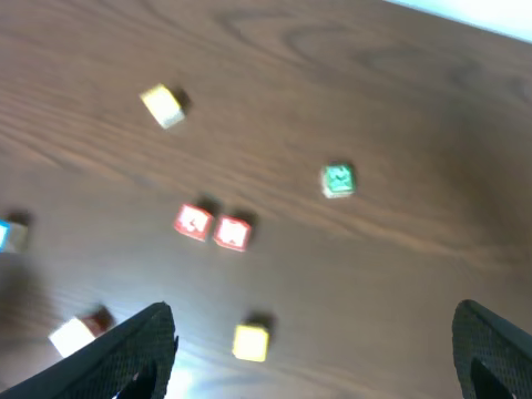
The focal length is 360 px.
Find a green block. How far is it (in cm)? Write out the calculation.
Location: (337, 173)
Endpoints: (335, 164), (340, 197)
Span in the image = √((340 − 335)² + (197 − 164)²) = 33 px
Actual span ≈ 4.0 cm
Depth = focal length × actual span ÷ span in the image = 360 × 4.0 ÷ 33 = 43.6 cm
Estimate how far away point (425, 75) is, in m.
0.505
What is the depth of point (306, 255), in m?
0.436
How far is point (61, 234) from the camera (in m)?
0.407
